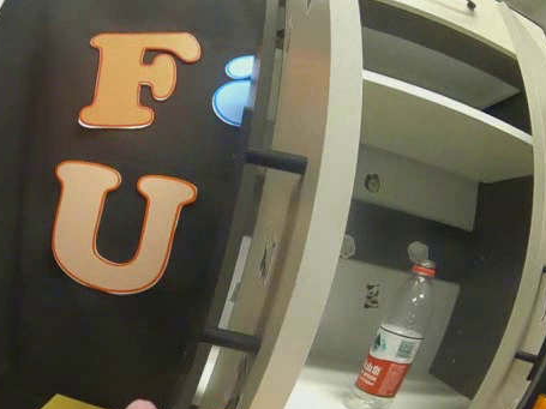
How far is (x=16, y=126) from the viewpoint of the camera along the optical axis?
2.353 feet

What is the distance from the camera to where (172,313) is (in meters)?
0.74

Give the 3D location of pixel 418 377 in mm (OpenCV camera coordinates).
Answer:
(332, 365, 676)

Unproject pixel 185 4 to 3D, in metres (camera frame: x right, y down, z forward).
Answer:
(-0.168, -0.589, 0.858)

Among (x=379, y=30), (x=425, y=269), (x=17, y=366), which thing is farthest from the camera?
(x=17, y=366)

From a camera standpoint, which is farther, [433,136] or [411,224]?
[411,224]

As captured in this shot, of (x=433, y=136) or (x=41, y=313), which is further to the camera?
(x=41, y=313)

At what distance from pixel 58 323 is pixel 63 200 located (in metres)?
0.32

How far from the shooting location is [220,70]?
2.721 ft

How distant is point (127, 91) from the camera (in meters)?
0.79

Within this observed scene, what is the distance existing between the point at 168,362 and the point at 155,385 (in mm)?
72

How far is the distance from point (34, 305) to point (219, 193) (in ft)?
1.65

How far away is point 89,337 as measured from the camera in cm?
71.2

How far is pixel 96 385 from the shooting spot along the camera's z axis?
0.70 meters

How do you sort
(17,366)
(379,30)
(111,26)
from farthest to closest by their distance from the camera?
(111,26) → (17,366) → (379,30)

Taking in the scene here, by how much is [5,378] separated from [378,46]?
112.1 cm

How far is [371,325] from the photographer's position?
2.290 ft

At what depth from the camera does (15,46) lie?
2.409 feet

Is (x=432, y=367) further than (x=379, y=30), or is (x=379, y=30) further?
(x=432, y=367)

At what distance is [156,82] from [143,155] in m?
0.20

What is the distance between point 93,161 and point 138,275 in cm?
30.0

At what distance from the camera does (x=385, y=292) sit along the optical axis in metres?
0.70

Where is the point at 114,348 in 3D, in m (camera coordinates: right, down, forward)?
(-0.322, 0.355, 0.719)
